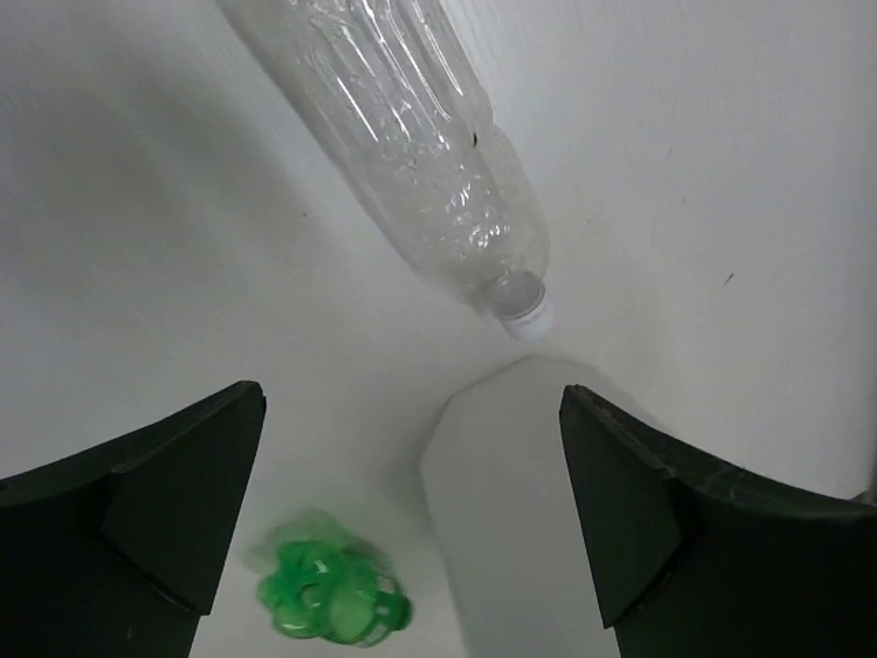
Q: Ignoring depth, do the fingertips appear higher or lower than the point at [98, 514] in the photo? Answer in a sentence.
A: The fingertips are higher in the photo.
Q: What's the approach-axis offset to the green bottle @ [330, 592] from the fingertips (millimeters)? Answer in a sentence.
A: Along the tool axis, the green bottle @ [330, 592] sits beyond the tool tip by 10 mm.
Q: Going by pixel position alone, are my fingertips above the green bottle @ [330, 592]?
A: Yes.
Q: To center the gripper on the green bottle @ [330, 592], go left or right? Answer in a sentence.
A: To center on the green bottle @ [330, 592], the arm must translate left.
